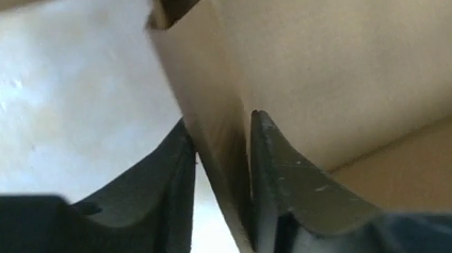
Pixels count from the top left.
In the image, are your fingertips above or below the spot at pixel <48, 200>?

above

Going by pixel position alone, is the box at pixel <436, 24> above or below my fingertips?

above

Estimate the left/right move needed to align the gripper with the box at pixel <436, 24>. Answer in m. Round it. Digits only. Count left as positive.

-0.08

